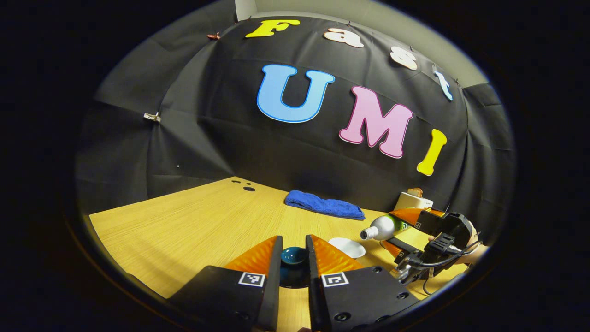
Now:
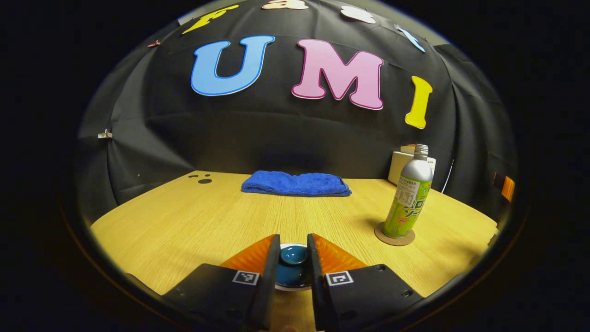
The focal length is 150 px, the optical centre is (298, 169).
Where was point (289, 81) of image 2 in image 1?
[339, 124]
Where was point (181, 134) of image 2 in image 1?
[233, 142]
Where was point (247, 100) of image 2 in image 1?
[302, 132]
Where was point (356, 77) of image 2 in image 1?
[388, 129]
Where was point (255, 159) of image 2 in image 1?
[292, 179]
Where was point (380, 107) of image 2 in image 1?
[399, 156]
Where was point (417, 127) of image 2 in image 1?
[425, 174]
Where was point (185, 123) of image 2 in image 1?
[241, 134]
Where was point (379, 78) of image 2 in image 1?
[405, 131]
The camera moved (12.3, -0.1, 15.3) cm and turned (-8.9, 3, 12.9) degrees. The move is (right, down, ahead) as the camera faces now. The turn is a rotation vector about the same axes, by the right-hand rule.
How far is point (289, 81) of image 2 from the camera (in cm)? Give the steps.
In image 1: (339, 124)
Lens distortion: too large to triangulate
Depth by eye ≈ 47.9 cm
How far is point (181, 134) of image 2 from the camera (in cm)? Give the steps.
In image 1: (233, 142)
Lens distortion: too large to triangulate
Depth by eye ≈ 49.1 cm
